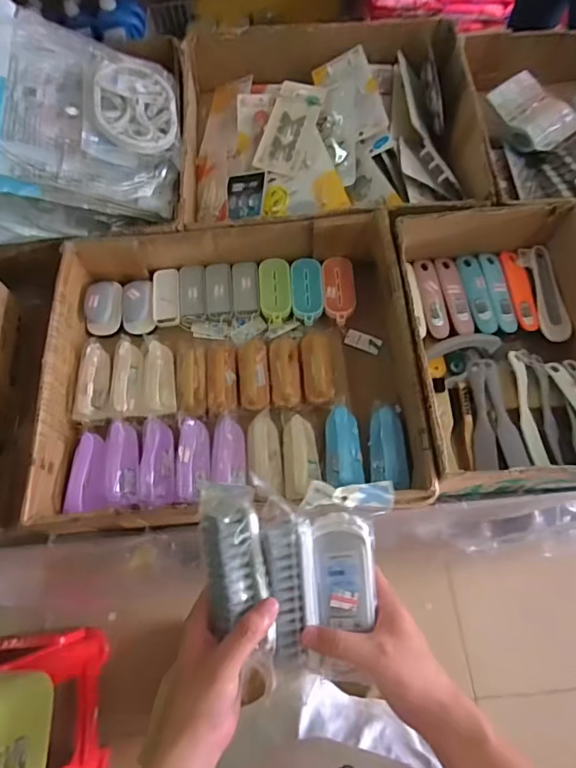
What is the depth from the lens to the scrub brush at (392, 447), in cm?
76.7
